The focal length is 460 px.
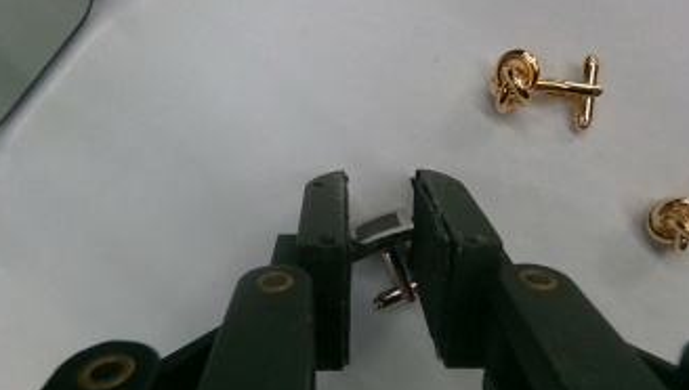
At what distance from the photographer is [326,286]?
0.073m

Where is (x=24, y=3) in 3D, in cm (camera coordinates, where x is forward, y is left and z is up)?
(12.2, 8.5, 5.1)

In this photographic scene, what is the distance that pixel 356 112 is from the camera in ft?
0.372

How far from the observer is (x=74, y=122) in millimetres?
120

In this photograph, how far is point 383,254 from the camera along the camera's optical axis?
102mm

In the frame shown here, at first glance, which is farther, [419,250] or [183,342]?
[183,342]

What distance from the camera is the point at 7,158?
12.1cm

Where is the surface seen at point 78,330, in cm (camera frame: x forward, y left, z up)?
(11.5, 6.7, -3.4)

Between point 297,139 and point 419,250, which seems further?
point 297,139

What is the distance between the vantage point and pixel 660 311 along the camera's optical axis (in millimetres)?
101

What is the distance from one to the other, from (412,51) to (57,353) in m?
0.117

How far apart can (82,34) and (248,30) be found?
4.4 centimetres

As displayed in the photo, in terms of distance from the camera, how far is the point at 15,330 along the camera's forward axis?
0.117 meters

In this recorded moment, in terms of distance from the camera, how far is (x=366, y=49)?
0.376 ft

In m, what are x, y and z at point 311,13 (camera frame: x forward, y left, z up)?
(0.117, 0.008, 0.046)

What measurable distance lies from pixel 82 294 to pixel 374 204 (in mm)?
77

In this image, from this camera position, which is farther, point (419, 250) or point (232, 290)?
point (232, 290)

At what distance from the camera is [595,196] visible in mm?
105

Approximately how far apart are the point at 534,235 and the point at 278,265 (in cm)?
6.4

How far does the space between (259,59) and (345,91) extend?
2.4cm

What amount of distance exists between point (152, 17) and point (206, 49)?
17 millimetres
